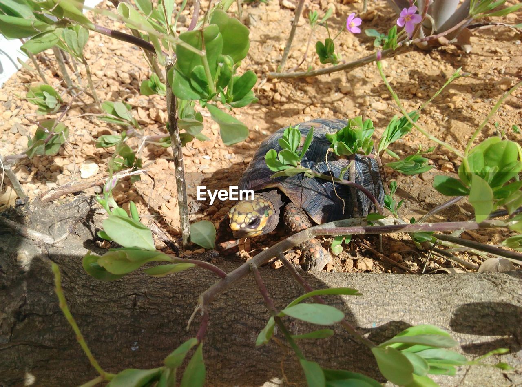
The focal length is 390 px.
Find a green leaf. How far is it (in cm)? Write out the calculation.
Location: (424, 340)
Edges: (381, 343), (457, 342)
Size in the image = sqrt((457 - 381)**2 + (343 - 342)**2) = 76 px
Real size ~ 6.9 cm
Depth = focal length * real size / size in the image = 390 * 6.9 / 76 = 35.4 cm
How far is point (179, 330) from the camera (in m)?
0.477
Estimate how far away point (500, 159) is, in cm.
43.0
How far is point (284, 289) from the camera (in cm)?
52.2
